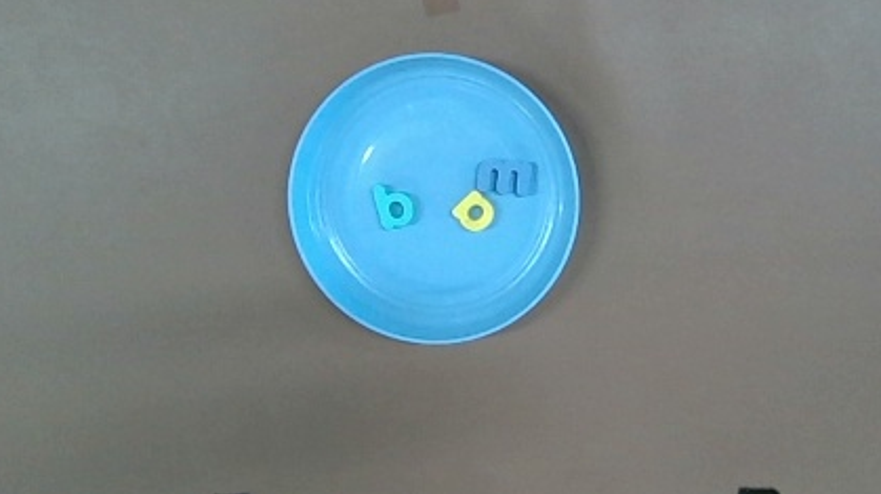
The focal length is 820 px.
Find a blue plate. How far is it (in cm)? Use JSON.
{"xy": [425, 131], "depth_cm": 56.7}
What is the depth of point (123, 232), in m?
0.581
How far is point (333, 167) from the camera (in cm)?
56.3
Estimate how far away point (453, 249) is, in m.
0.574
